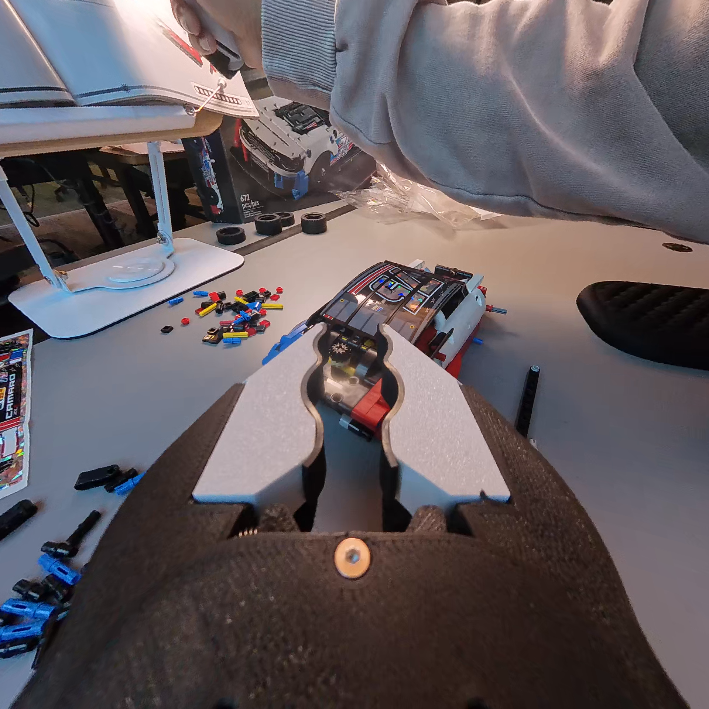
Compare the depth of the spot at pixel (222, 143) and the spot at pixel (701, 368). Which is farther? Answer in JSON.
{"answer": "spot at pixel (222, 143)"}
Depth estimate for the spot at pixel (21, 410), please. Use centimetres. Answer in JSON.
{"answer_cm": 22.0}
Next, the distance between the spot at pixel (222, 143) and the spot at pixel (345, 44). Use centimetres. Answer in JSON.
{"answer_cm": 31.9}
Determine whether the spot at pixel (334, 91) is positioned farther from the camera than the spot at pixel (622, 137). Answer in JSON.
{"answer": true}
